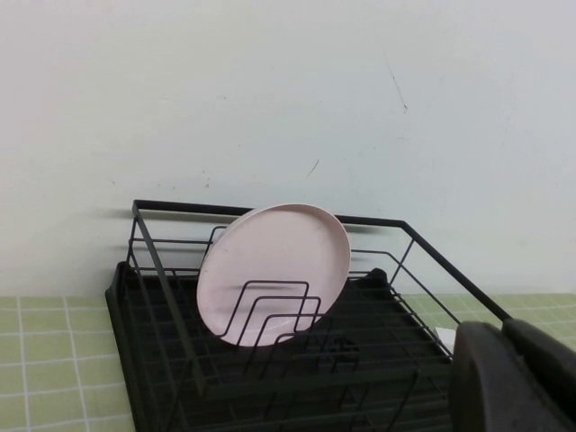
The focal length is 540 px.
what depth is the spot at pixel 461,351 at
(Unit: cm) about 10.8 cm
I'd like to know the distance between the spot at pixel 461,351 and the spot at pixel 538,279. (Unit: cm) about 109.4 cm
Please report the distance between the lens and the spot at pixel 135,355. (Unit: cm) about 57.2 cm
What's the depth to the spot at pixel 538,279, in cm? about 109.1 cm
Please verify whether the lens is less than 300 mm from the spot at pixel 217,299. no
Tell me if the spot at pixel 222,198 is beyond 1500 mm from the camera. no
